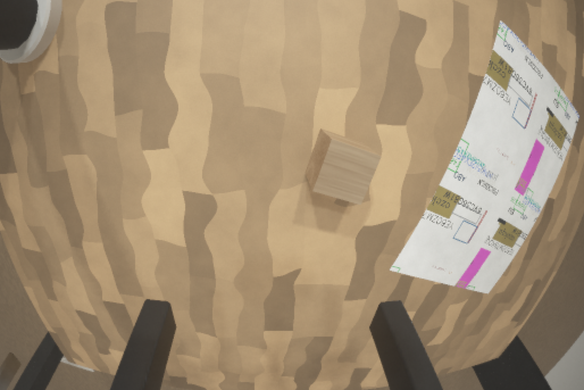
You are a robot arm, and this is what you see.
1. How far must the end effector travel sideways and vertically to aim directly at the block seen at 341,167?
That's 5.1 cm right and 3.4 cm up.
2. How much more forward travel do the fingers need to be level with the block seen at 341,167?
The block seen at 341,167: 10.3 cm.
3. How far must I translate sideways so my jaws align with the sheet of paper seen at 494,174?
25.1 cm right, more or less.
